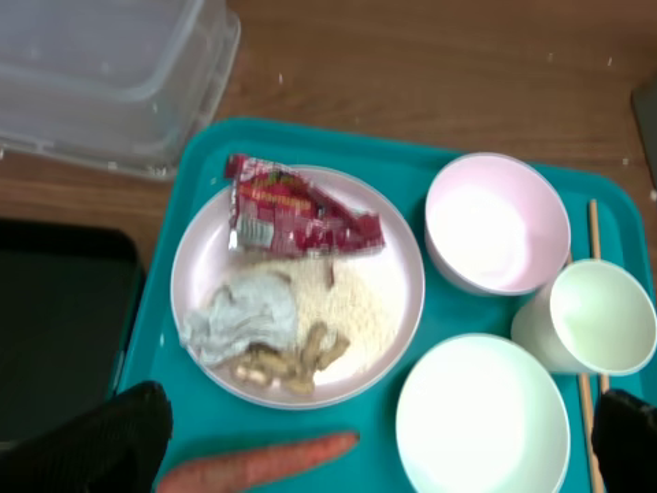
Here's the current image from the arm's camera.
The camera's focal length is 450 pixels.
Someone who gets it right says the red snack wrapper seen at (292,221) is on which side of the gripper in the camera view, left or right?
[A] right [B] left
B

Hooking the white bowl seen at (483,429) and towing it rightward across the picture would take it which way, toward the centre or away from the centre?
[A] toward the centre [B] away from the centre
B

